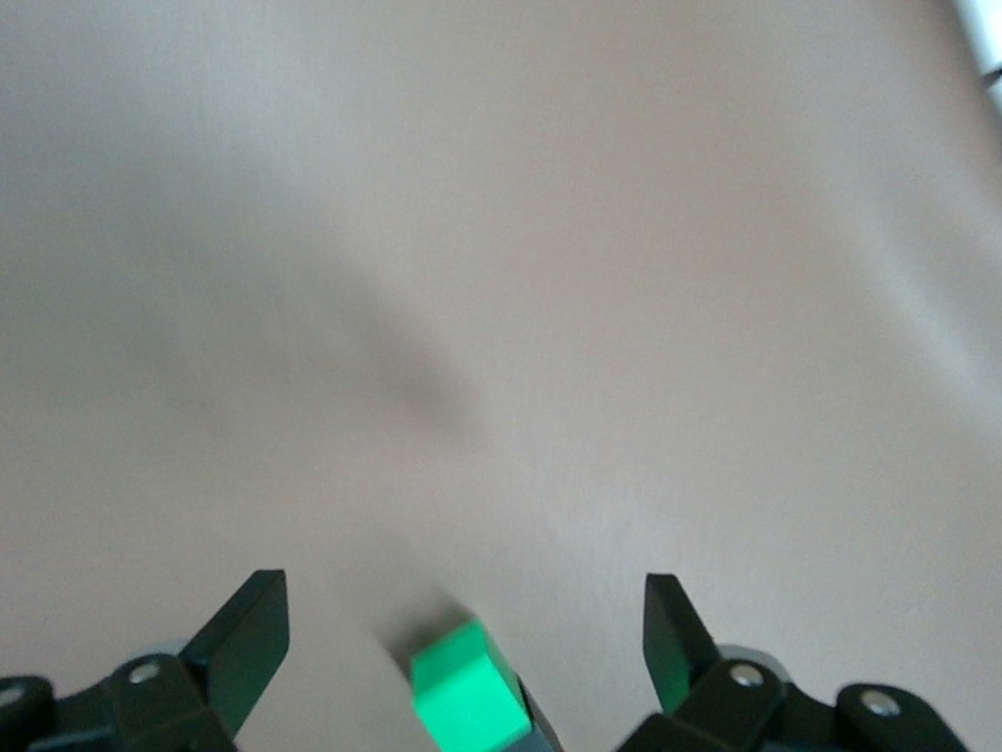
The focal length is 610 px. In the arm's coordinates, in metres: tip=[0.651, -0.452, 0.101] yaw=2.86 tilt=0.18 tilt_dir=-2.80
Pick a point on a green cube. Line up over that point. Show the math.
Green cube: pixel (467, 690)
Going straight down, the gripper lands at: (449, 528)
Error right in the picture ≈ 0.005 m
Error up in the picture ≈ -0.062 m
Picture right, in the arm's axes = (cos(yaw), sin(yaw)) = (cos(2.86), sin(2.86)) = (-0.961, 0.278)
Picture up, in the arm's axes = (-sin(yaw), cos(yaw)) = (-0.278, -0.961)
Move = error right * picture right + error up * picture up = 0.005 * (-0.961, 0.278) + (-0.062) * (-0.278, -0.961) = (0.012, 0.061) m
Target = tip + move = (0.651, -0.452) + (0.012, 0.061) = (0.663, -0.391) m
Length of the move = sqrt(0.012^2 + 0.061^2) = 0.062 m
Lined up already (within 0.02 m)? 0.062 >= 0.02, so no
